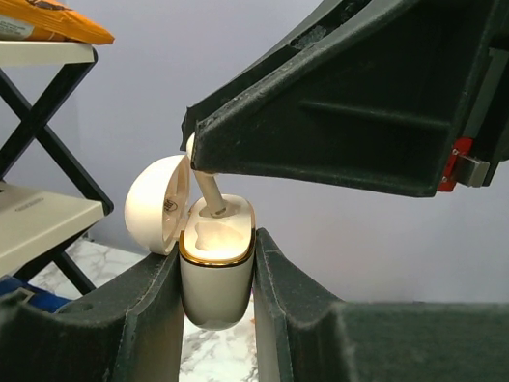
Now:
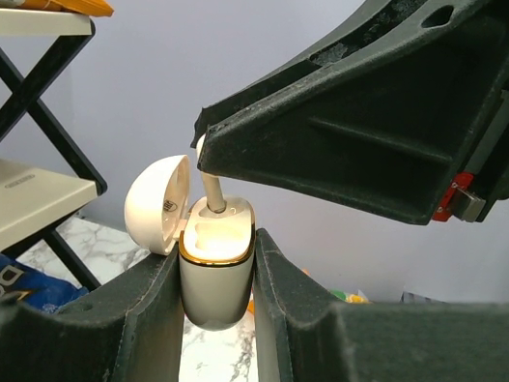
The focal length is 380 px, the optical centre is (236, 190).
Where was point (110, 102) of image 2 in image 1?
[115, 127]
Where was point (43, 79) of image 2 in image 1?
[50, 106]
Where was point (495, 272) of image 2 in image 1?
[506, 276]
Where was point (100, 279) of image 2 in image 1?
hidden
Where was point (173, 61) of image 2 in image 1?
[174, 84]
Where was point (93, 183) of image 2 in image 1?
[99, 203]
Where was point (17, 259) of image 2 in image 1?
[29, 282]
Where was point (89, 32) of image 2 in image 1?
[92, 59]
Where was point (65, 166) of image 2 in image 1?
[72, 189]
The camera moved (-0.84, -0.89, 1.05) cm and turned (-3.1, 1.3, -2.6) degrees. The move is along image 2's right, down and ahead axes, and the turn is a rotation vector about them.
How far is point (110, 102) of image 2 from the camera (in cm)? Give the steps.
Match in image 1: (115, 127)
Lens distortion: small
With the camera's turn undone = (115, 127) rotated by (3.1, -1.3, 2.6) degrees = (108, 99)
Parallax in y = 99 - 102 = -3 px, too small to triangulate
Depth by eye ≈ 77.2 cm
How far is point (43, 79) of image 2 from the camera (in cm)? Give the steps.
Match in image 1: (50, 106)
Lens distortion: small
With the camera's turn undone = (50, 106) rotated by (3.1, -1.3, 2.6) degrees = (41, 74)
Parallax in y = 74 - 79 = -5 px, too small to triangulate
Depth by eye ≈ 47.0 cm
